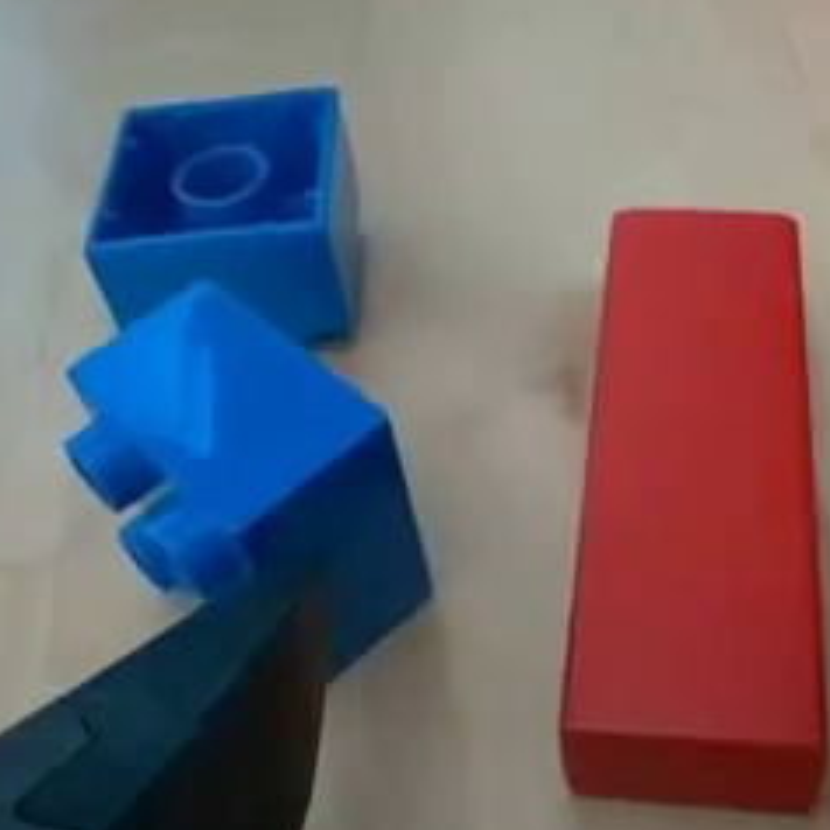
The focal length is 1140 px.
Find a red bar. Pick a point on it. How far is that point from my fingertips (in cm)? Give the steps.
Where the fingertips would meet: pixel (587, 627), depth ≈ 11.0 cm
Red bar: pixel (695, 499), depth ≈ 12.0 cm
Forward = object depth − fingertip depth = 12.0 − 11.0 = 1.0 cm
Right of the fingertips ≈ 1.2 cm
Down from the fingertips ≈ -1.2 cm
Total distance = √(forward² + right² + down²) = √(1.0² + 1.2² + (-1.2)²) = 2.0 cm
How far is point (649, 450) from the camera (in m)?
0.125
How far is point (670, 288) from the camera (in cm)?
14.0
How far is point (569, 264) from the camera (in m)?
0.167
